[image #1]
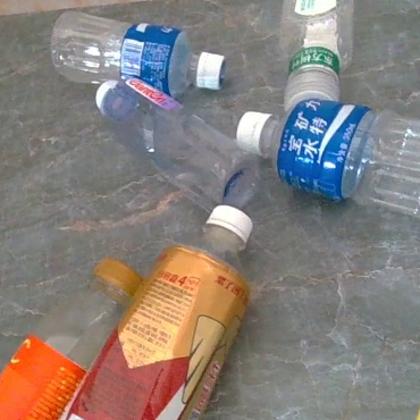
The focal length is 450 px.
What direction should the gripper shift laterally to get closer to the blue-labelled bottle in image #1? Left
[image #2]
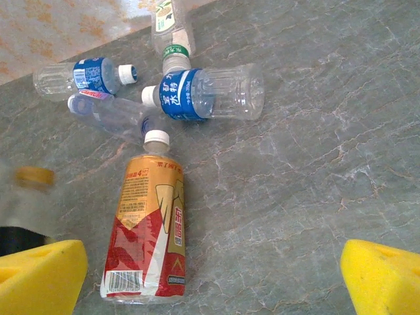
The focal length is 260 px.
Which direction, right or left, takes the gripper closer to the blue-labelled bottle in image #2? Left
